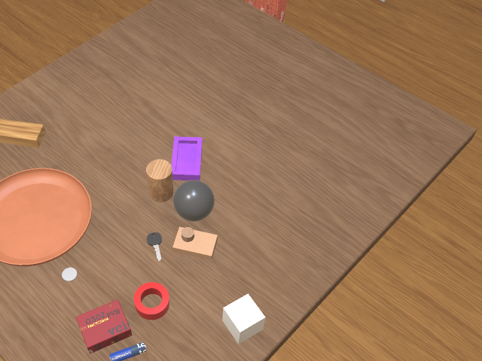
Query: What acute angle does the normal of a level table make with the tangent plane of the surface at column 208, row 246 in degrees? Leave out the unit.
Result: 89
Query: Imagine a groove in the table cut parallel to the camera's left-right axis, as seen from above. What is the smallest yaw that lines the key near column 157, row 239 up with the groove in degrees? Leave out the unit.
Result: 74
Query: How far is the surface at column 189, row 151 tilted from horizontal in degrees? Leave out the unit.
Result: 0
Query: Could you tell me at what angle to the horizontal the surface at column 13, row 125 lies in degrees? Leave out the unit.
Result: 0
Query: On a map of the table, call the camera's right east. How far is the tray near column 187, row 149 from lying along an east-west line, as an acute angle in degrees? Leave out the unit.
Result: 90
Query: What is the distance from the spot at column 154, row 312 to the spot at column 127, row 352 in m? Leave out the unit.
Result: 0.07
